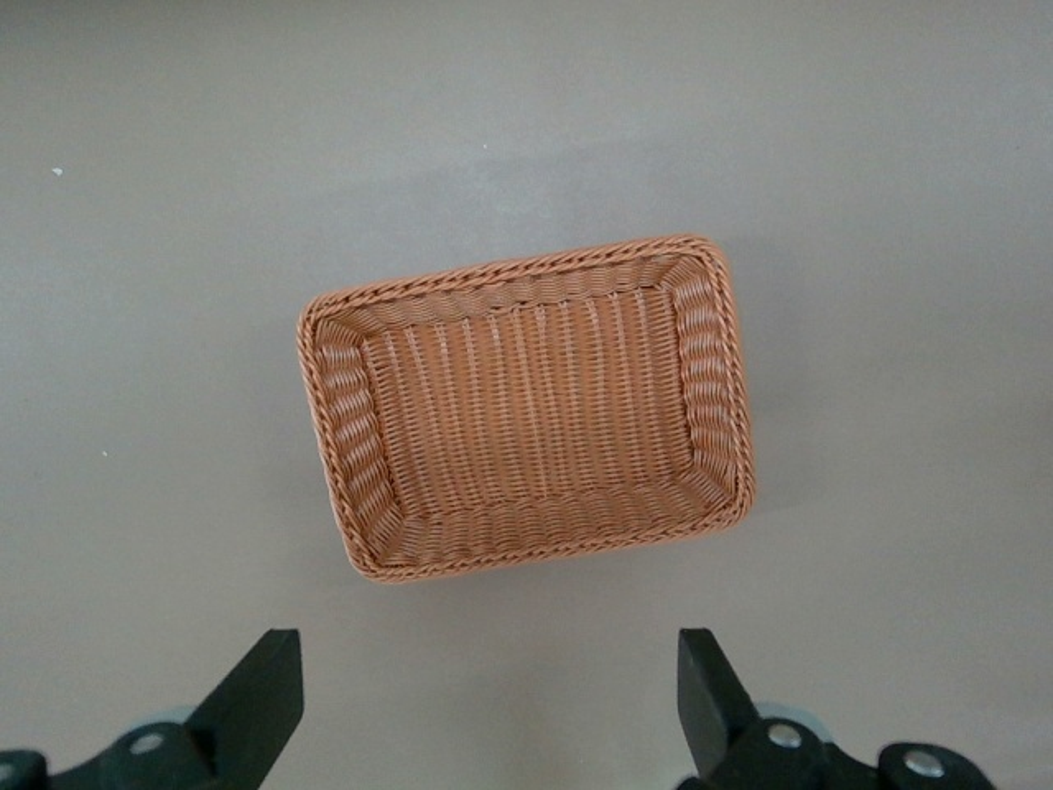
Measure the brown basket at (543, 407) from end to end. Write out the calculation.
Real span ≈ 34.0 cm
Opposite edges: (319, 443), (743, 375)
Span in pixels = √((743 - 319)² + (443 - 375)²) = 429 px
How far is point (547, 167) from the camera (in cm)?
53.6
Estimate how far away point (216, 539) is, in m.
0.58
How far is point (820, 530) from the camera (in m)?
0.59
